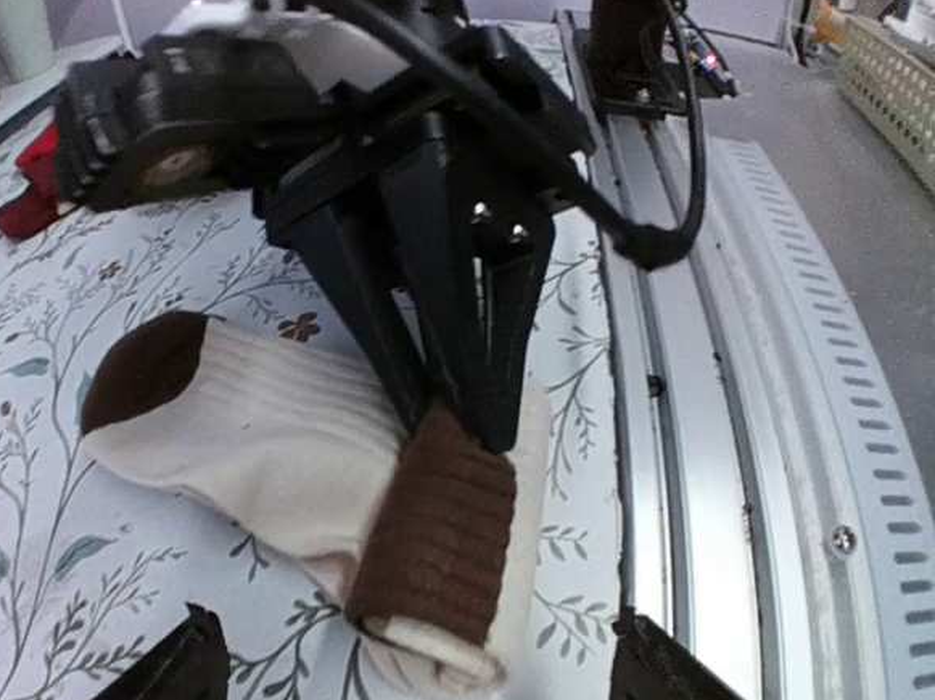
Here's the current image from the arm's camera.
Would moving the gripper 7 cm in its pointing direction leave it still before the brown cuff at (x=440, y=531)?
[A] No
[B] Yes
A
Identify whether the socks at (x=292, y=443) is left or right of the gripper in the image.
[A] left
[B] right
A
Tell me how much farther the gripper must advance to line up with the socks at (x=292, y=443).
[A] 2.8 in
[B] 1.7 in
A
